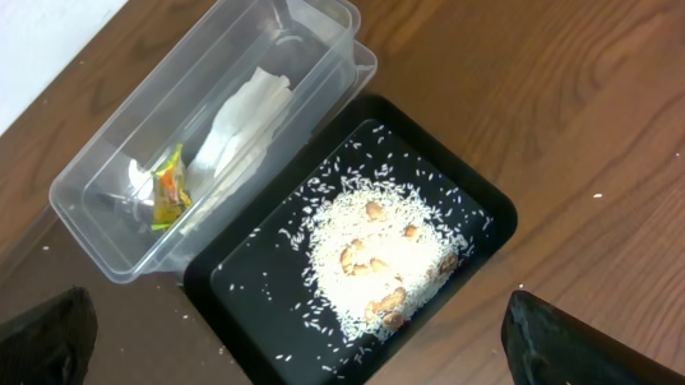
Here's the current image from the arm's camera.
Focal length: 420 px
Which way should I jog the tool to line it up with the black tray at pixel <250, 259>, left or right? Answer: Left, as far as I can tell.
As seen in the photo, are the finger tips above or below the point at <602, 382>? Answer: In the photo, the finger tips are above the point at <602, 382>.
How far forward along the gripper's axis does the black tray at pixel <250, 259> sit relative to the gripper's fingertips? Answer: Still 281 mm.
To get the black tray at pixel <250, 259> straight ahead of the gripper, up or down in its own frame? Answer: Go down.
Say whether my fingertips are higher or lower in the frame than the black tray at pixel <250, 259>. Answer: In the frame, the fingertips appear lower than the black tray at pixel <250, 259>.
